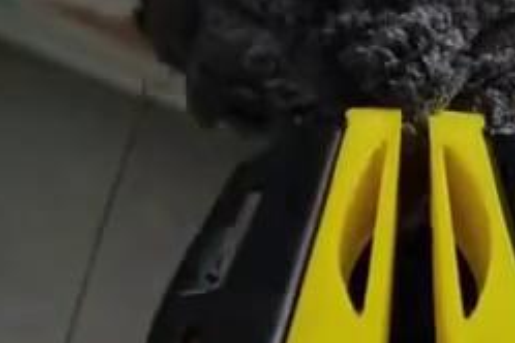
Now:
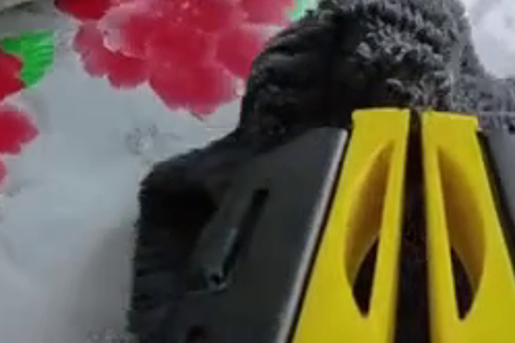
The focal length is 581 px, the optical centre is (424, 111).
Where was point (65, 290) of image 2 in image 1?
out of view
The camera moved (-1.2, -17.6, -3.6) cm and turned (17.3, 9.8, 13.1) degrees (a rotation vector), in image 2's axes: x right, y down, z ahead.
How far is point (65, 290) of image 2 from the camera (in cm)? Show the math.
Same point in image 1: out of view, so can't triangulate
Depth by eye: about 28.0 cm
